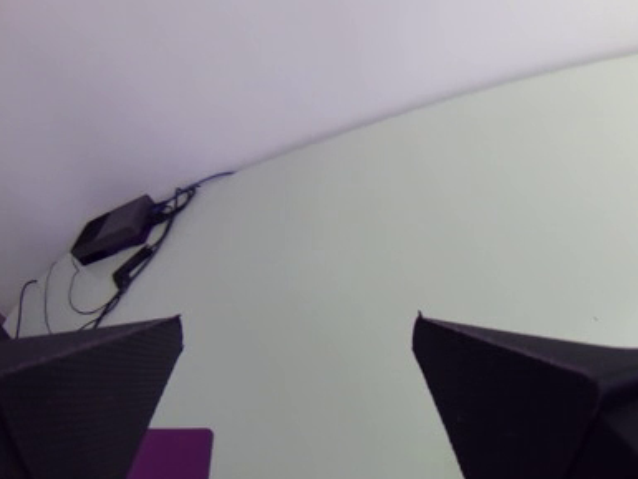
What's the depth to the point at (564, 300) (centimetres)? Answer: 33 centimeters
What's farther from the viewpoint: the point at (103, 466) or the point at (420, 415)? Answer: the point at (420, 415)
So which is further, the point at (193, 454) or the point at (198, 280)? Answer: the point at (198, 280)
